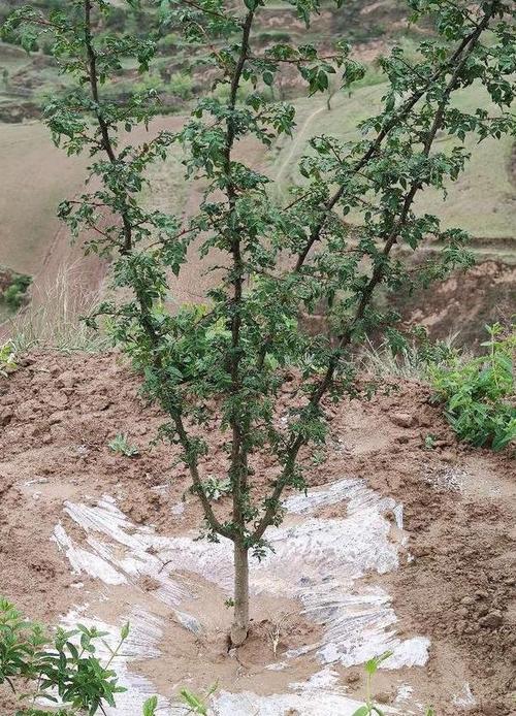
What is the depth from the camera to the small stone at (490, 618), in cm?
295.3
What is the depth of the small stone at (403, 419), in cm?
416.4
